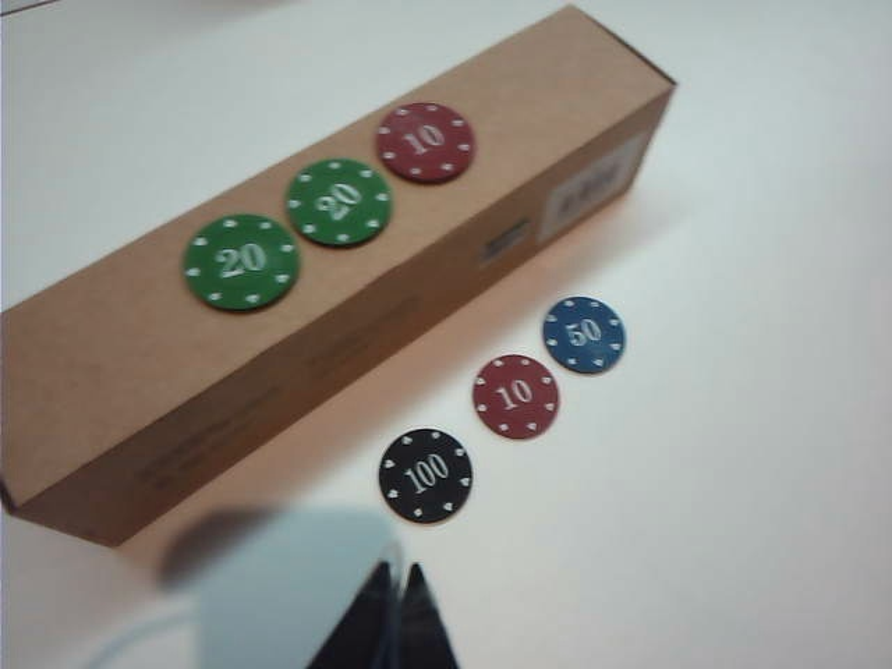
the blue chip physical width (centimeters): 3.9
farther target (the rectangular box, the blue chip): blue chip
